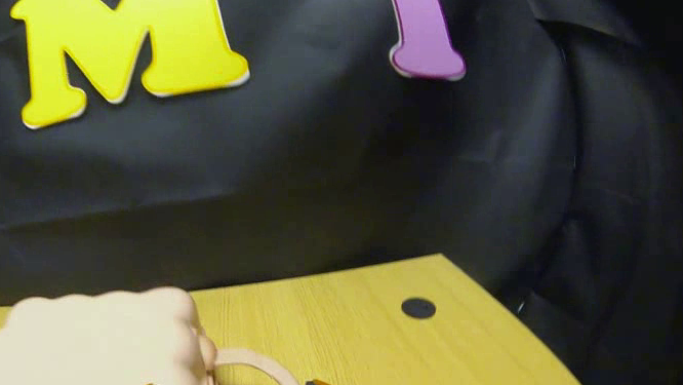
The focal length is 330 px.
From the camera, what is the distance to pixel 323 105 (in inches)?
16.48

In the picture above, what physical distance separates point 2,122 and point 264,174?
1.361 feet

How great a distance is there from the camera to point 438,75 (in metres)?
0.459

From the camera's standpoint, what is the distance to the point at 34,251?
1.065ft

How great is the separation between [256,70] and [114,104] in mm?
191

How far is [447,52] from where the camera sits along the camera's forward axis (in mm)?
452

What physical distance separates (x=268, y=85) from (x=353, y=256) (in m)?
0.312

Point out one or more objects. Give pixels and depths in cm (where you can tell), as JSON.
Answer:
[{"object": "wooden table", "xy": [485, 370], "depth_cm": 31.5}, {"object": "small pale pink suitcase", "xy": [75, 370]}]

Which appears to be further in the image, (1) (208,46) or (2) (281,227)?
(2) (281,227)

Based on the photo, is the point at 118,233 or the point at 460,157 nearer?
the point at 118,233

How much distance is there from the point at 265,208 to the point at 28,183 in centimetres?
36.2

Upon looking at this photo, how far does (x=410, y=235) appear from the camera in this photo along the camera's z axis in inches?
20.83

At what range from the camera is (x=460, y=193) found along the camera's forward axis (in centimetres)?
54.4

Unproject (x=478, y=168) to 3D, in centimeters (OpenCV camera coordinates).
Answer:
(24.4, -5.5, 53.7)

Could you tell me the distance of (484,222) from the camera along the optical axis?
1.847ft

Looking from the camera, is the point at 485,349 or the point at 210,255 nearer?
the point at 485,349

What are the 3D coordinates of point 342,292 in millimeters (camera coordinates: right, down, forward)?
(6, 164, 462)

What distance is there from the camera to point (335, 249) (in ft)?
1.617
